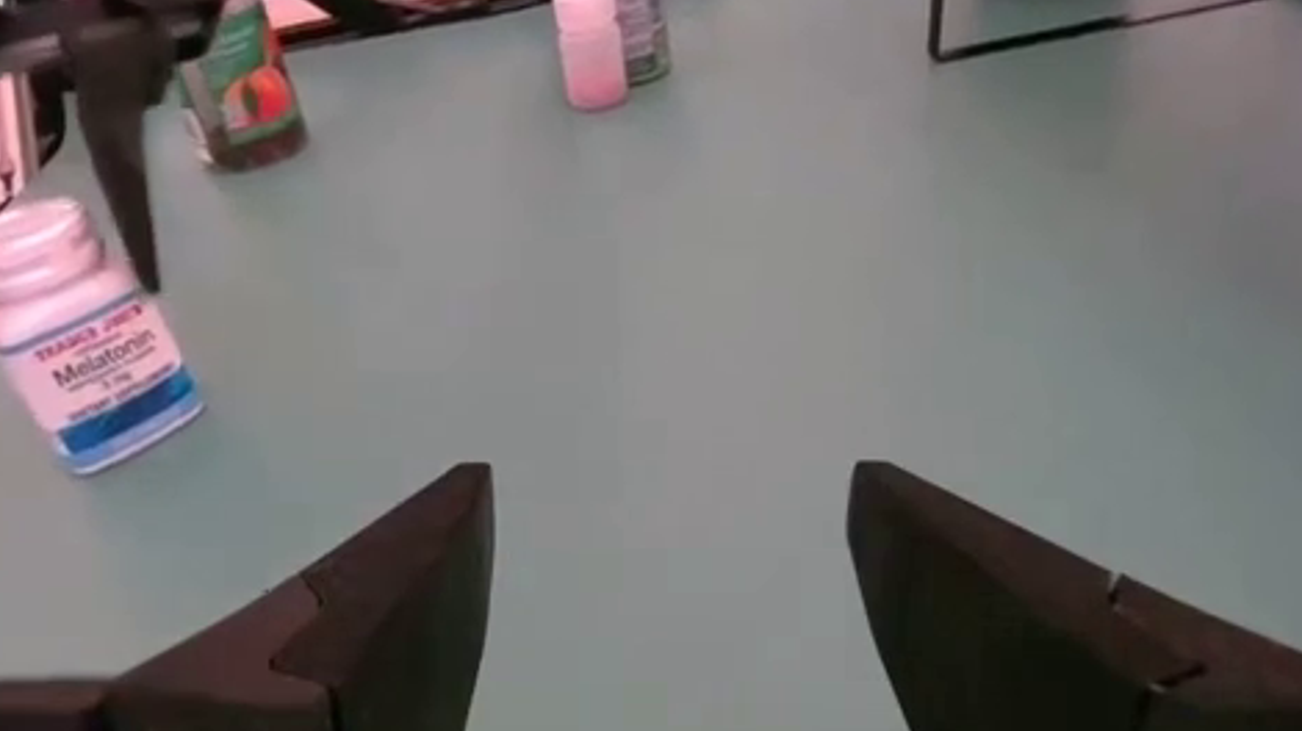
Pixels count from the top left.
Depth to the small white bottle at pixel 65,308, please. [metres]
0.278 metres
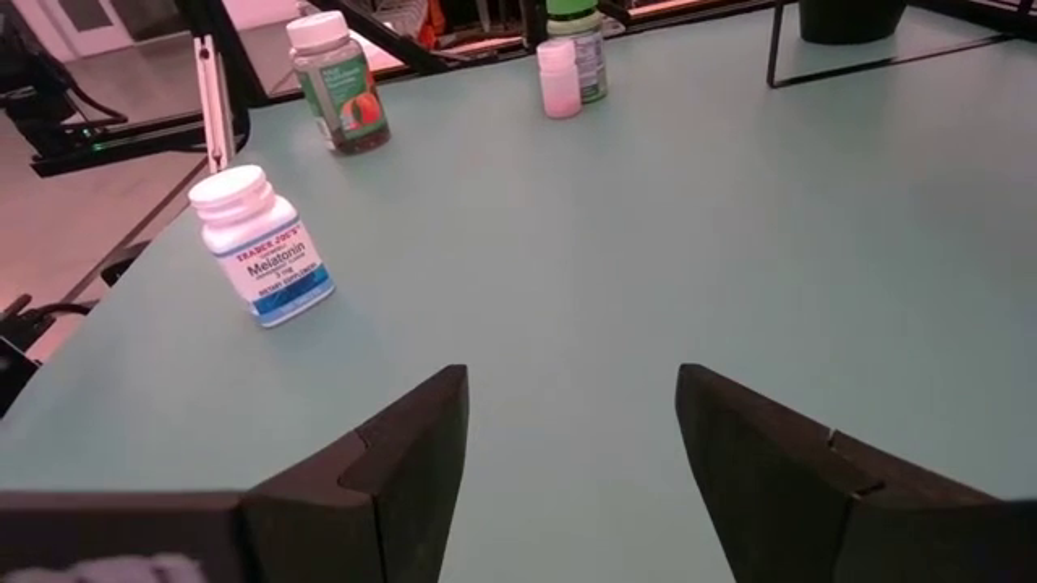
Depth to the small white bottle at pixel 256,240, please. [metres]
0.281 metres
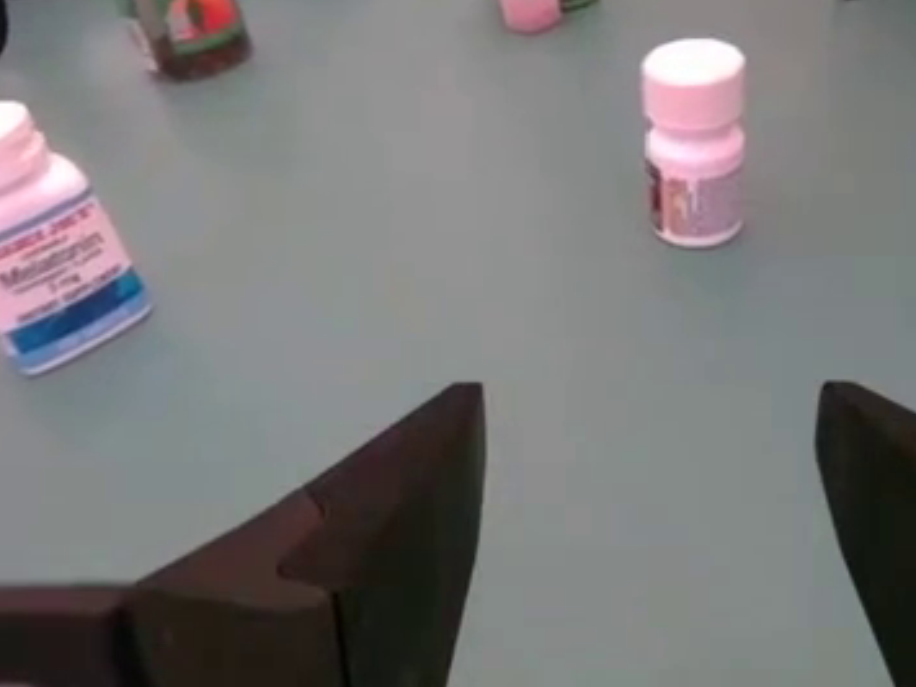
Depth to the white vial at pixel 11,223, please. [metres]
0.263 metres
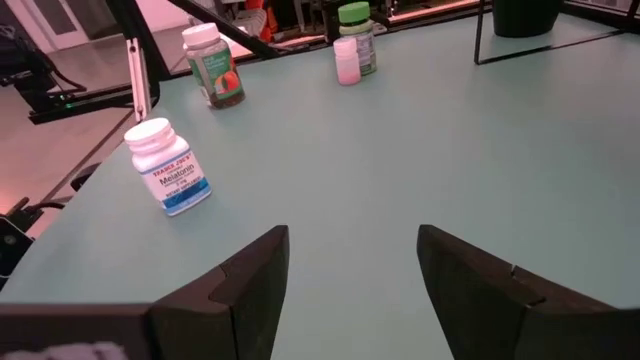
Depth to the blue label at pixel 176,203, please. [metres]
0.307 metres
